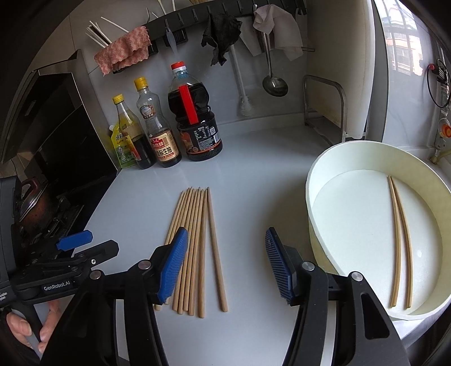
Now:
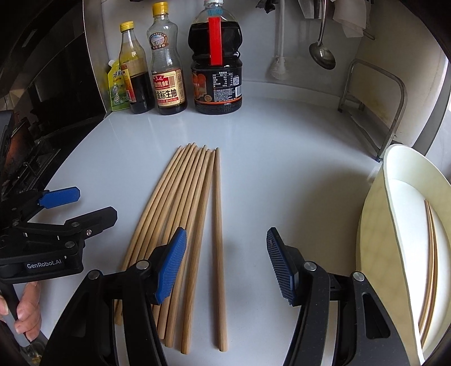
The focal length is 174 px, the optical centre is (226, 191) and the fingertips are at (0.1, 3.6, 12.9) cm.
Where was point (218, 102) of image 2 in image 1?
[203, 150]
